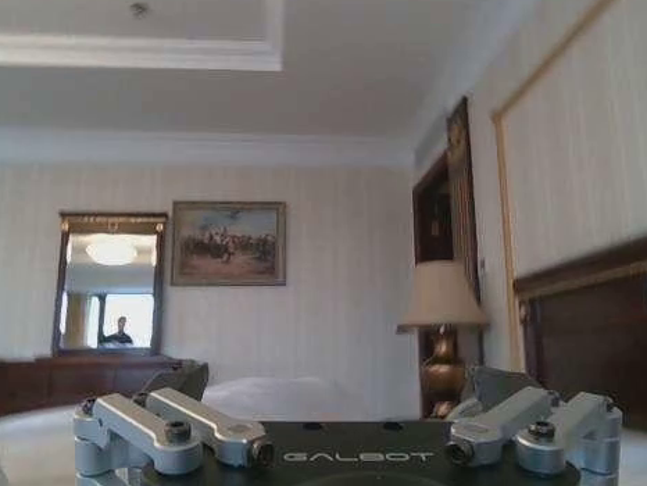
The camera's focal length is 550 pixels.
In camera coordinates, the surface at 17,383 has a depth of 3.08 m.
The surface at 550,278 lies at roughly 1.87 m from the camera.
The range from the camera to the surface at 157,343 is 3.63 m.
